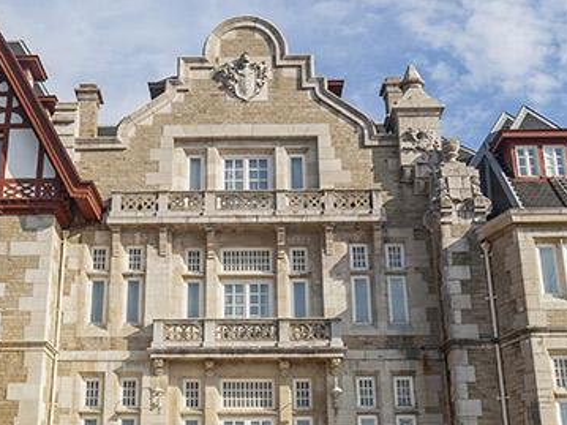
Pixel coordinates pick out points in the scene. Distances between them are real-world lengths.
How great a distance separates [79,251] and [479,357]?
12.7 meters

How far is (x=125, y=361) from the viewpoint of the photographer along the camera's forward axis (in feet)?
85.5

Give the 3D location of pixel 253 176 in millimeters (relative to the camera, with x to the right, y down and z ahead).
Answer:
(-1045, -1224, 29256)

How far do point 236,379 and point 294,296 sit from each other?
337cm

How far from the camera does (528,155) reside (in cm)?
2933

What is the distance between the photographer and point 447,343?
25793 mm

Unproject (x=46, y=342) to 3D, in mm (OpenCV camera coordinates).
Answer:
(-6938, 3792, 24794)

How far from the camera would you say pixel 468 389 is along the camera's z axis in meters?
25.1

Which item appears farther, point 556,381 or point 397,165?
point 397,165

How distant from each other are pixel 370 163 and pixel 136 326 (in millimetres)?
9434

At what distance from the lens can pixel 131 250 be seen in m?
27.7

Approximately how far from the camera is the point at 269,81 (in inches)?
1191

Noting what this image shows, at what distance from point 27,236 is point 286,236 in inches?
321

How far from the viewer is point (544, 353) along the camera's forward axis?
24547 millimetres

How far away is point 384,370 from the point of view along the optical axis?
2629 cm

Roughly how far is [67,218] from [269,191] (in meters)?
6.57

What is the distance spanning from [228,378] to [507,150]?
39.7 feet

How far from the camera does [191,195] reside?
1103 inches

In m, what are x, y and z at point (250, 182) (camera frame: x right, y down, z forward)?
(-1.15, -1.01, 29.14)
